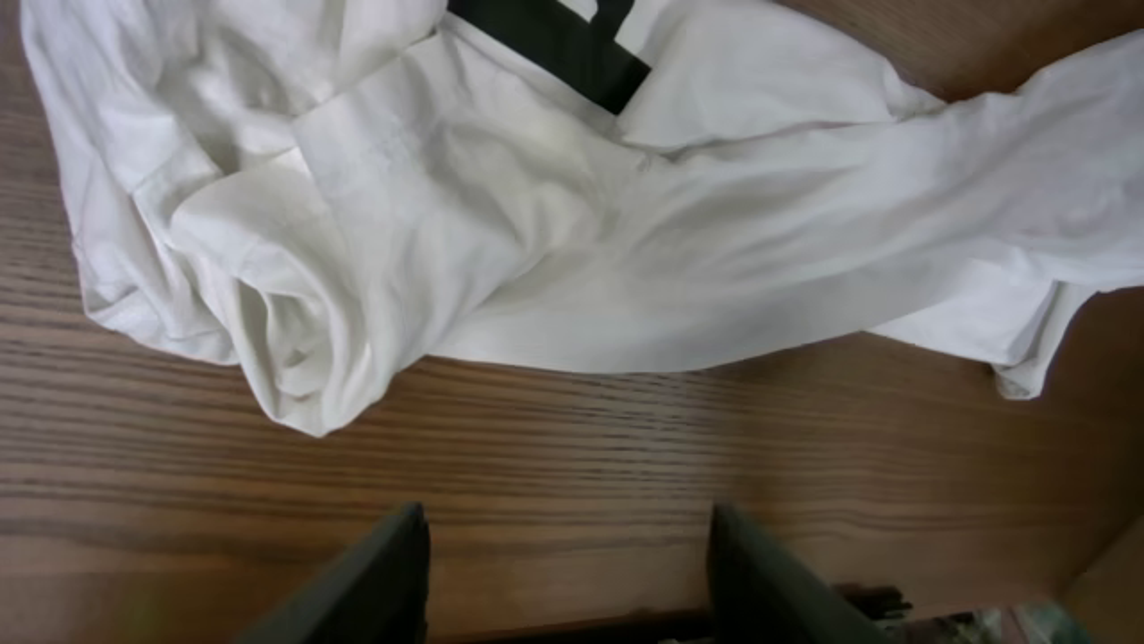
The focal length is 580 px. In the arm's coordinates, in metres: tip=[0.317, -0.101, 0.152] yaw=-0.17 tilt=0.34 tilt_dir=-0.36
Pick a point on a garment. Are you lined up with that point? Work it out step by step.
Garment: pixel (363, 199)
Going straight down, the gripper lands at: (456, 264)
Offset right in the picture ≈ -0.025 m
Offset up in the picture ≈ 0.027 m
Picture right, in the arm's axes = (cos(yaw), sin(yaw)) = (cos(-0.17), sin(-0.17)) = (0.986, -0.169)
Picture up, in the arm's axes = (-sin(yaw), cos(yaw)) = (0.169, 0.986)
Move = offset right × picture right + offset up × picture up = -0.025 × (0.986, -0.169) + 0.027 × (0.169, 0.986) = (-0.020, 0.031) m
Goal = tip + move = (0.317, -0.101) + (-0.020, 0.031) = (0.297, -0.070) m
Length of the move = √((-0.020)² + 0.031²) = 0.037 m
Lined up (within 0.02 m)? 0.037 ≥ 0.02, so no
